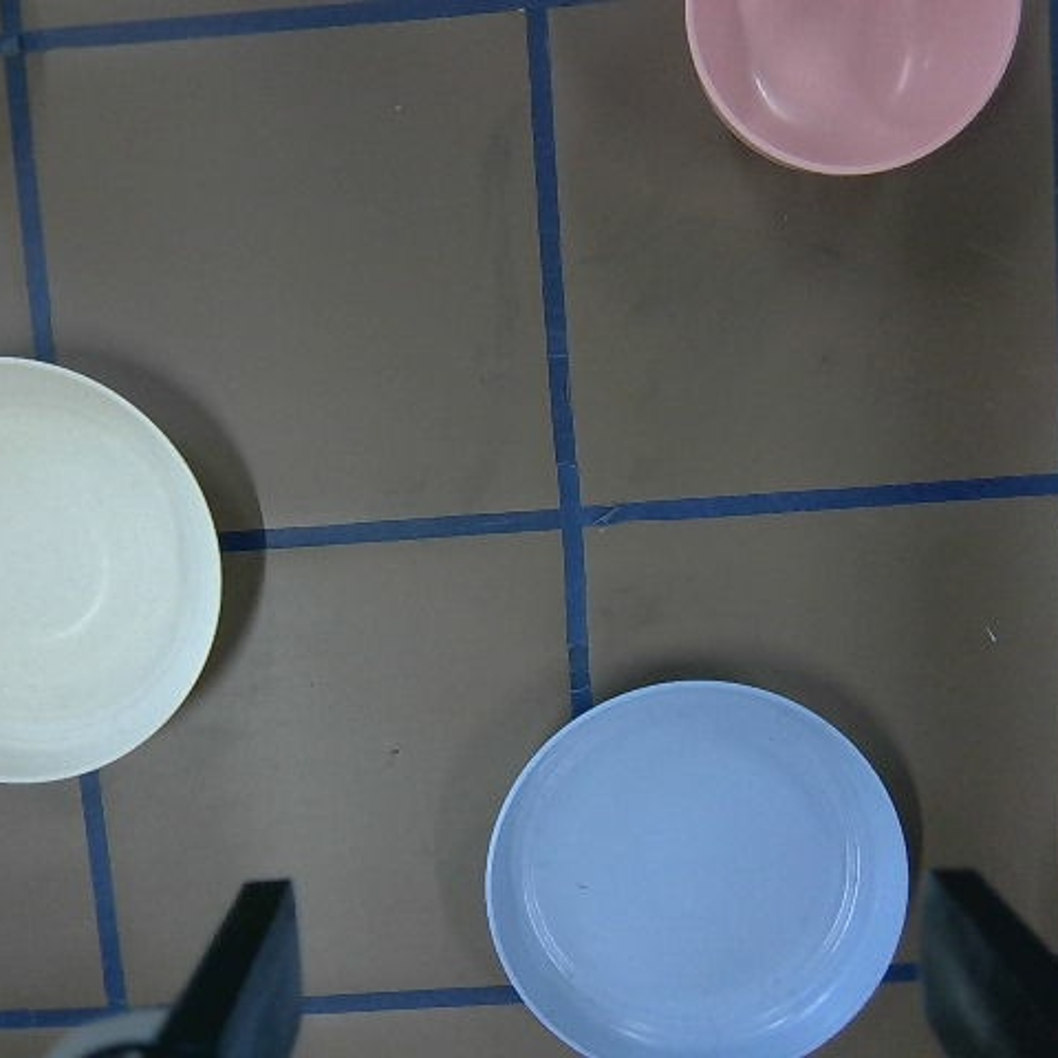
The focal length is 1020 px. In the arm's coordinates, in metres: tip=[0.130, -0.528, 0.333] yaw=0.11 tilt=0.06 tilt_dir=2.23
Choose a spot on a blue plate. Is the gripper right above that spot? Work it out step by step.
Blue plate: pixel (702, 871)
Where the gripper would land: (576, 617)
Offset right in the image ≈ 0.061 m
Offset up in the image ≈ -0.129 m
Image right, in the arm's axes = (cos(yaw), sin(yaw)) = (cos(0.11), sin(0.11)) = (0.994, 0.110)
Image up, in the arm's axes = (-sin(yaw), cos(yaw)) = (-0.110, 0.994)
Move = offset right × image right + offset up × image up = 0.061 × (0.994, 0.110) + (-0.129) × (-0.110, 0.994) = (0.075, -0.122) m
Goal = tip + move = (0.130, -0.528) + (0.075, -0.122) = (0.205, -0.650) m
Length of the move = √(0.075² + (-0.122)²) = 0.143 m
Lined up (within 0.02 m)? 0.143 ≥ 0.02, so no
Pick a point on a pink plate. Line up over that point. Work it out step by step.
Pink plate: pixel (834, 87)
Where the gripper would land: (576, 617)
Offset right in the image ≈ 0.121 m
Offset up in the image ≈ 0.245 m
Image right, in the arm's axes = (cos(yaw), sin(yaw)) = (cos(0.11), sin(0.11)) = (0.994, 0.110)
Image up, in the arm's axes = (-sin(yaw), cos(yaw)) = (-0.110, 0.994)
Move = offset right × image right + offset up × image up = 0.121 × (0.994, 0.110) + 0.245 × (-0.110, 0.994) = (0.093, 0.257) m
Goal = tip + move = (0.130, -0.528) + (0.093, 0.257) = (0.223, -0.271) m
Length of the move = √(0.093² + 0.257²) = 0.273 m
Lined up already (within 0.02 m)? 0.273 ≥ 0.02, so no
